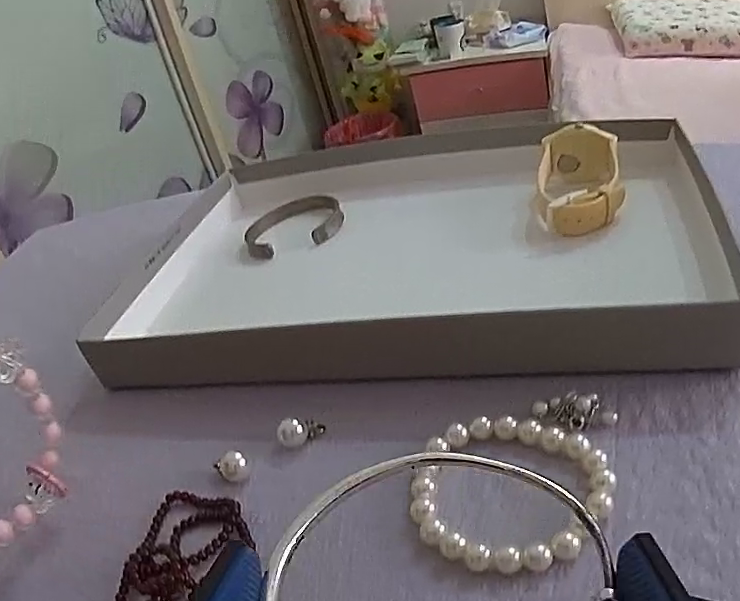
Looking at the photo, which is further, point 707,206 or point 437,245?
point 437,245

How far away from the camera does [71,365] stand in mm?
365

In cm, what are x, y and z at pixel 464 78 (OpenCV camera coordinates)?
(28.6, -72.1, 188.5)

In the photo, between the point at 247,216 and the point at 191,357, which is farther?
the point at 247,216

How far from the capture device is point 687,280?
0.880 feet

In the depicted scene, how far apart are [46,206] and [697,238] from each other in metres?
1.175

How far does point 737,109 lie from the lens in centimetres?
114.8

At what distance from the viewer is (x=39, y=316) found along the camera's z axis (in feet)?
1.472

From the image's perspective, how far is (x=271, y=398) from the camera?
11.09 inches

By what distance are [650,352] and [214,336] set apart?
187 mm

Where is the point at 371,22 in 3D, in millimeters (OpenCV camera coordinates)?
(-16, -980, 2017)

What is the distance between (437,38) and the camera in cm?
193.7

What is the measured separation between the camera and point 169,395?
307 mm

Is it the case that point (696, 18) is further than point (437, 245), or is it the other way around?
point (696, 18)

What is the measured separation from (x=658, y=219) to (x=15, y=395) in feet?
1.353

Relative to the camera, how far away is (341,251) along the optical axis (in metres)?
0.375

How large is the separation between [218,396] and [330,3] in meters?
2.010

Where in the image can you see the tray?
(422, 349)
